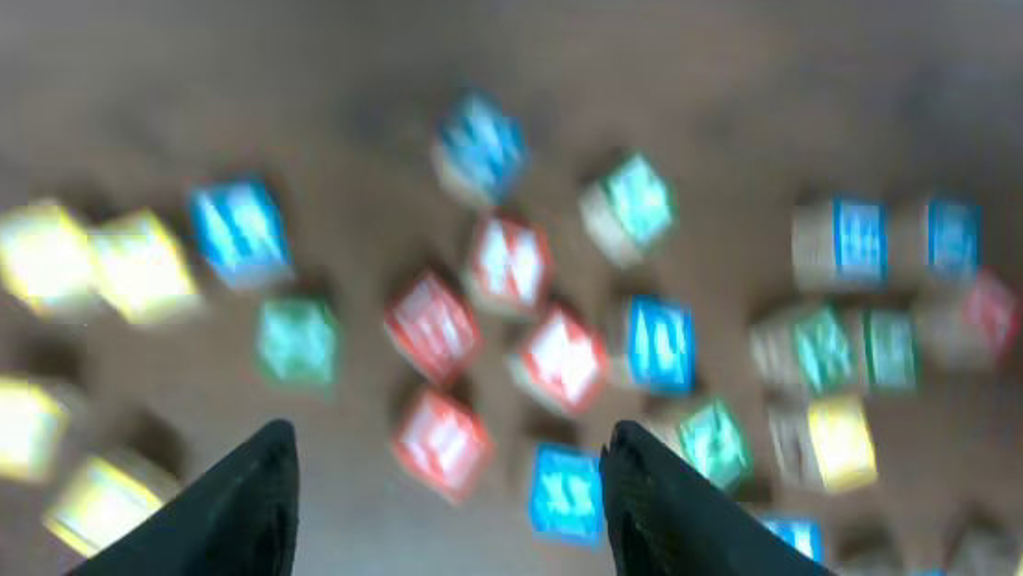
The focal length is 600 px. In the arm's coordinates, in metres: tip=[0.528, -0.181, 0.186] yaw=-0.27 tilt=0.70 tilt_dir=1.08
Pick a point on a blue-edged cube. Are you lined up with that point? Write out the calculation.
Blue-edged cube: pixel (243, 245)
Where the gripper would land if lowered vertically: (369, 403)
Error right in the picture ~ -0.056 m
Error up in the picture ~ 0.065 m
Picture right, in the arm's axes = (cos(yaw), sin(yaw)) = (cos(-0.27), sin(-0.27)) = (0.964, -0.267)
Picture up, in the arm's axes = (-sin(yaw), cos(yaw)) = (0.267, 0.964)
Move = error right * picture right + error up * picture up = -0.056 * (0.964, -0.267) + 0.065 * (0.267, 0.964) = (-0.037, 0.078) m
Target = tip + move = (0.528, -0.181) + (-0.037, 0.078) = (0.491, -0.103) m
Distance to move = sqrt((-0.037)**2 + 0.078**2) = 0.086 m
Lined up (within 0.02 m)? 0.086 >= 0.02, so no
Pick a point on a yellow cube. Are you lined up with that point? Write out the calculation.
Yellow cube: pixel (4, 426)
Where the gripper would land if lowered vertically: (369, 403)
Error right in the picture ~ -0.139 m
Error up in the picture ~ -0.008 m
Picture right, in the arm's axes = (cos(yaw), sin(yaw)) = (cos(-0.27), sin(-0.27)) = (0.964, -0.267)
Picture up, in the arm's axes = (-sin(yaw), cos(yaw)) = (0.267, 0.964)
Move = error right * picture right + error up * picture up = -0.139 * (0.964, -0.267) + (-0.008) * (0.267, 0.964) = (-0.136, 0.029) m
Target = tip + move = (0.528, -0.181) + (-0.136, 0.029) = (0.392, -0.152) m
Distance to move = sqrt((-0.136)**2 + 0.029**2) = 0.139 m
Lined up (within 0.02 m)? 0.139 >= 0.02, so no
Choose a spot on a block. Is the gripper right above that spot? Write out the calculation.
Block: pixel (625, 204)
Where the gripper would land if lowered vertically: (369, 403)
Error right in the picture ~ 0.115 m
Error up in the picture ~ 0.092 m
Picture right, in the arm's axes = (cos(yaw), sin(yaw)) = (cos(-0.27), sin(-0.27)) = (0.964, -0.267)
Picture up, in the arm's axes = (-sin(yaw), cos(yaw)) = (0.267, 0.964)
Move = error right * picture right + error up * picture up = 0.115 * (0.964, -0.267) + 0.092 * (0.267, 0.964) = (0.135, 0.058) m
Target = tip + move = (0.528, -0.181) + (0.135, 0.058) = (0.663, -0.123) m
Distance to move = sqrt(0.135**2 + 0.058**2) = 0.147 m
Lined up (within 0.02 m)? 0.147 >= 0.02, so no
